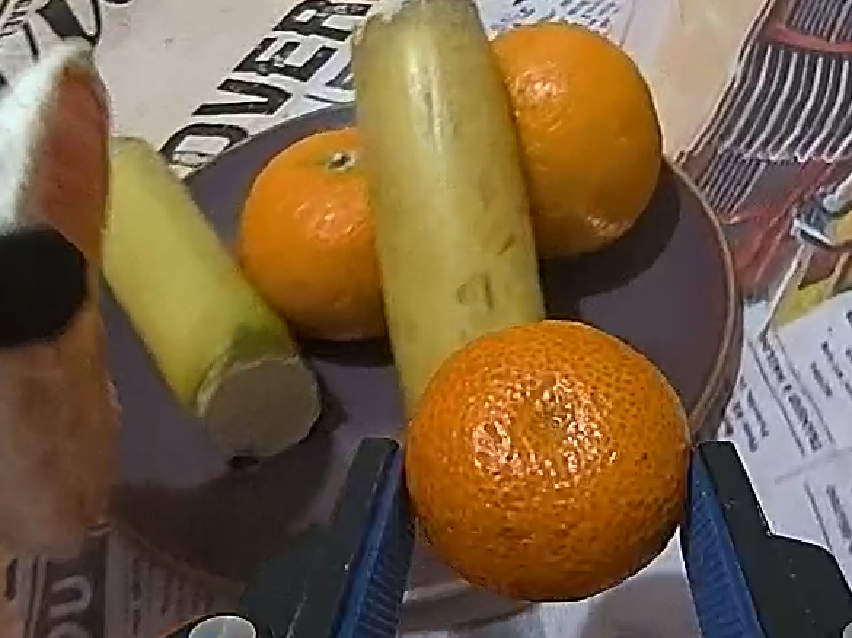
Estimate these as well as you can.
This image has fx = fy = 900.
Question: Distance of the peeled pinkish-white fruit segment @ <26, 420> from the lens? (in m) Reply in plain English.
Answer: The peeled pinkish-white fruit segment @ <26, 420> sits 0.129 m from the camera.

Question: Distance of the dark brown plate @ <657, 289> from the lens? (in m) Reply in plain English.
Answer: The dark brown plate @ <657, 289> sits 0.249 m from the camera.

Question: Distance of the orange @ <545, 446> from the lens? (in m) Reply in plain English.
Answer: The orange @ <545, 446> sits 0.104 m from the camera.

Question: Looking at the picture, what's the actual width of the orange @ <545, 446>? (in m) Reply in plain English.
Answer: The orange @ <545, 446> measures 0.035 m across.

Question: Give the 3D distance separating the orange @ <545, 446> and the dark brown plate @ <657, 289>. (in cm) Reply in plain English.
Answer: The distance separating the orange @ <545, 446> and the dark brown plate @ <657, 289> is roughly 14.9 cm.

